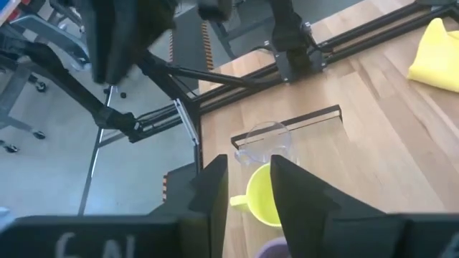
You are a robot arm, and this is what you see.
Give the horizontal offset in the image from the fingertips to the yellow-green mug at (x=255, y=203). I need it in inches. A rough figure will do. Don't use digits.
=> right one inch
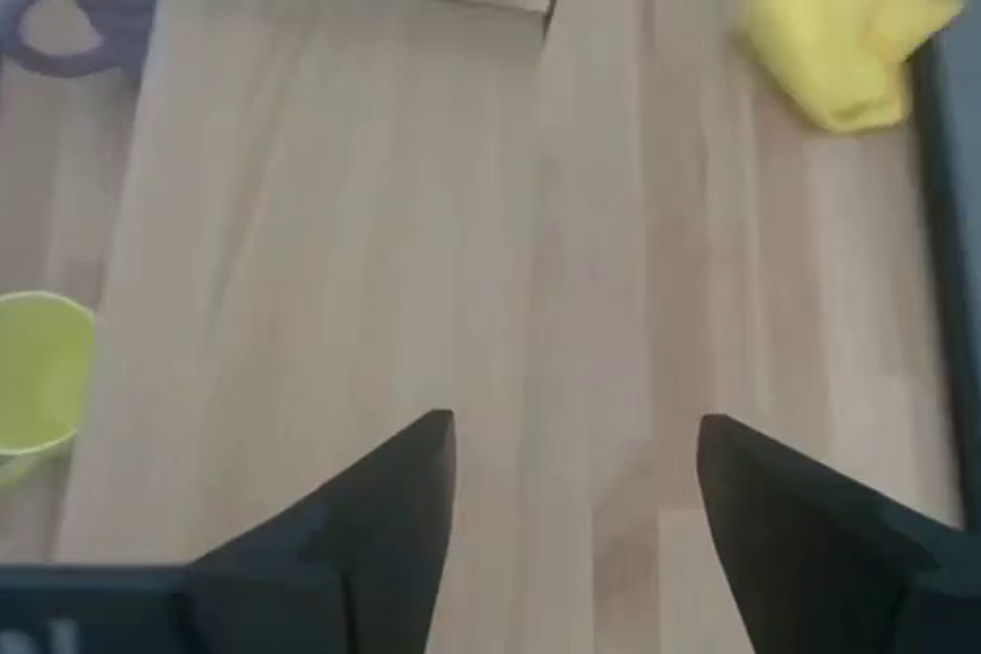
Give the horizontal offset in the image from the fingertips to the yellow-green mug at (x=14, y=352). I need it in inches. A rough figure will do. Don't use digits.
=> left eleven inches
